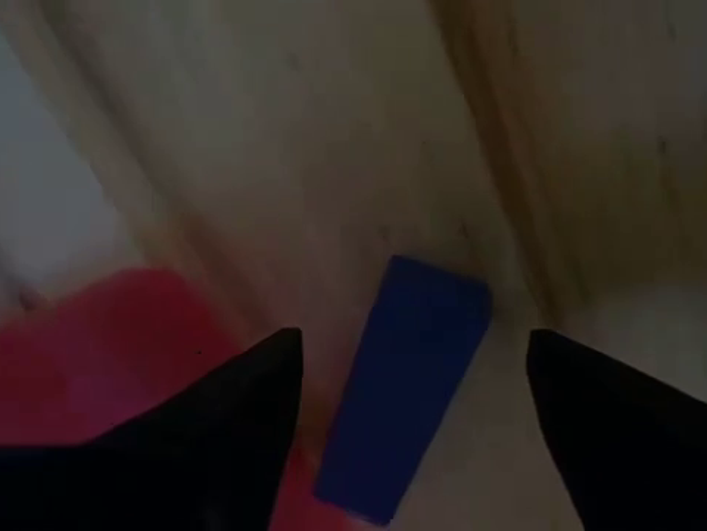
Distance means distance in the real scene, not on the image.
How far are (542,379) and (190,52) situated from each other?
0.106m

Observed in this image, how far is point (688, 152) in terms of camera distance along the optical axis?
9.2 centimetres

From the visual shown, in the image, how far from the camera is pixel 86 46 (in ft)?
0.381

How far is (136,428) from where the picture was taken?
0.063 m

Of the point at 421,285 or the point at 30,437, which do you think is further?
the point at 30,437

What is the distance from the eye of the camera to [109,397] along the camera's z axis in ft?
0.542

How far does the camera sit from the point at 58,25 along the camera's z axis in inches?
4.55

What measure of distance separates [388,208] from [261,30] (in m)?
0.048

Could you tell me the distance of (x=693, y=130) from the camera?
90mm

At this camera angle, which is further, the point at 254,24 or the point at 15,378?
the point at 15,378

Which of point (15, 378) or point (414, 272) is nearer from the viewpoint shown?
point (414, 272)

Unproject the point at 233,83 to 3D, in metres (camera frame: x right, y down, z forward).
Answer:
(-0.027, -0.042, 0.111)

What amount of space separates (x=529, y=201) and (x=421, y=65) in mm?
37

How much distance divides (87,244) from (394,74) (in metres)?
0.100

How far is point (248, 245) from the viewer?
127mm

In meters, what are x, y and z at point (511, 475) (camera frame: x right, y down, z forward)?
(0.046, 0.061, 0.136)

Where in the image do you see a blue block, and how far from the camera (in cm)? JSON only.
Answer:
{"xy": [407, 379], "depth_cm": 12.3}

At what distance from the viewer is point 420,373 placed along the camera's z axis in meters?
0.122
